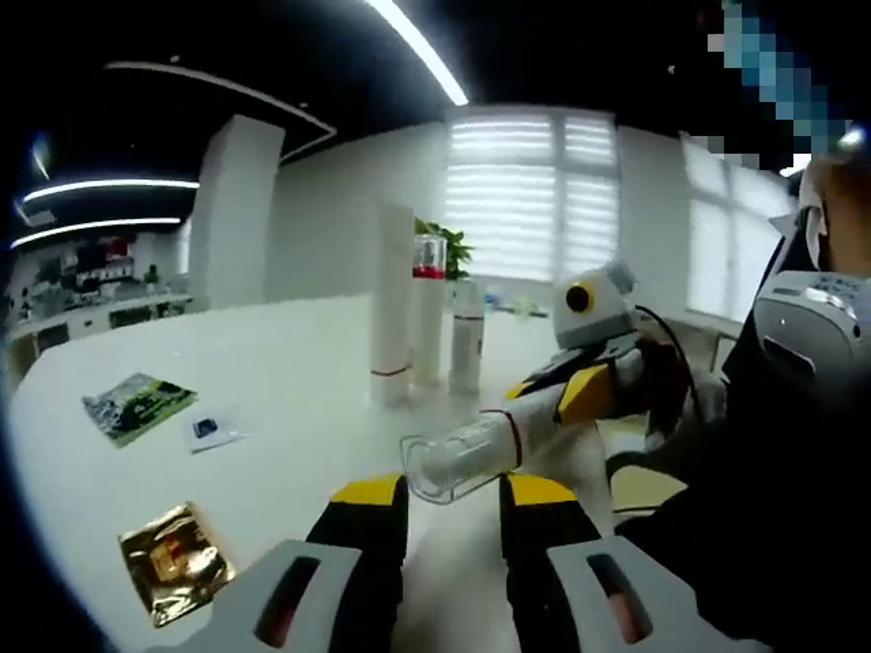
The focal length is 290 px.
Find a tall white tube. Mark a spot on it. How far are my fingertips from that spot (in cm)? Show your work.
Where the fingertips would meet: pixel (443, 455), depth ≈ 12.4 cm
Tall white tube: pixel (395, 230), depth ≈ 23.7 cm
Forward = object depth - fingertip depth = 23.7 - 12.4 = 11.3 cm
Right of the fingertips ≈ -4.5 cm
Down from the fingertips ≈ -15.0 cm
Total distance = √(forward² + right² + down²) = √(11.3² + (-4.5)² + (-15.0)²) = 19.3 cm
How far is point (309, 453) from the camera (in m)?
0.18
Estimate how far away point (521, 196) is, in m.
2.28
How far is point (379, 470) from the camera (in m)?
0.18
